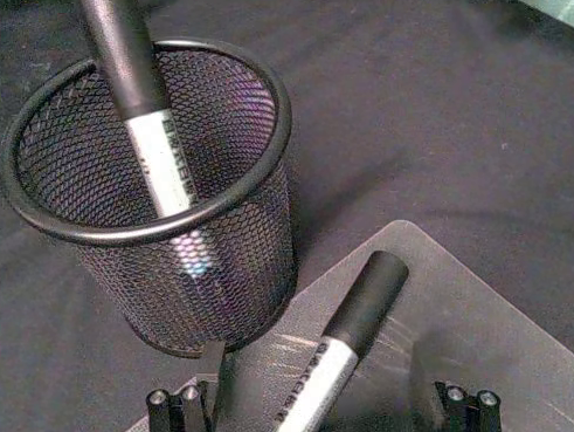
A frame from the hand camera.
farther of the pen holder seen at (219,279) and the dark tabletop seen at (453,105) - the dark tabletop
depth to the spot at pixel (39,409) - 18.6 cm
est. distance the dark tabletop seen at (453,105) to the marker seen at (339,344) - 17.2 cm
